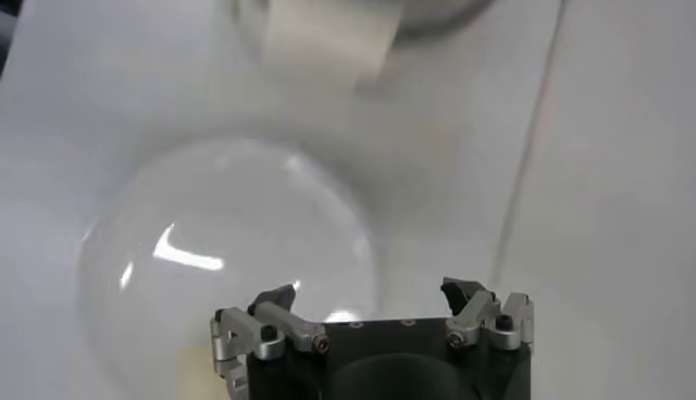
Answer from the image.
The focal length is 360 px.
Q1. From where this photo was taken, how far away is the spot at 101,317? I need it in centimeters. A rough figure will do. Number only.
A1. 38

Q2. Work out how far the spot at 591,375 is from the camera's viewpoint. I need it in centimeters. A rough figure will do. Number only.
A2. 55

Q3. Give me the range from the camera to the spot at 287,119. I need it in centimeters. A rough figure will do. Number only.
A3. 42

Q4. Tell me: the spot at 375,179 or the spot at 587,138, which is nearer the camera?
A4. spot at 375,179

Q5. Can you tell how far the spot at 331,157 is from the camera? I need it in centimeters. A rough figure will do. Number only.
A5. 44

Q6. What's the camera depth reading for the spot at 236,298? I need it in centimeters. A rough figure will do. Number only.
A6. 41

